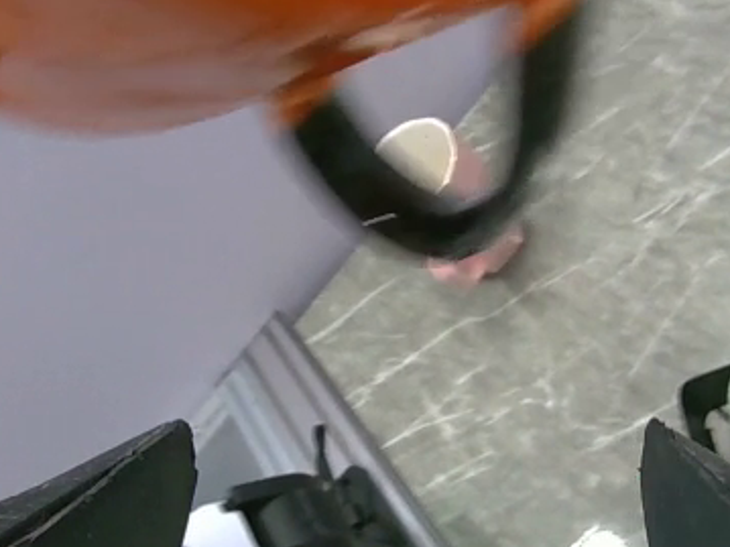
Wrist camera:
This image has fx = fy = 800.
Between pixel (x=613, y=245) and pixel (x=726, y=513), the one more in the foreground is pixel (x=726, y=513).
From the viewpoint of this photo, pixel (x=135, y=179) is 626 millimetres away.
Comparing how far pixel (x=356, y=279) and pixel (x=653, y=23) are from the camera, the nearer is pixel (x=653, y=23).
The camera depth at pixel (x=358, y=419) is 641 millimetres.
In camera coordinates, pixel (x=7, y=269) has a depth of 615 millimetres.
Going straight from pixel (x=358, y=419) to pixel (x=653, y=23) covers 385 millimetres.
Straight-line distance, pixel (x=356, y=279) to pixel (x=135, y=179): 200 millimetres.
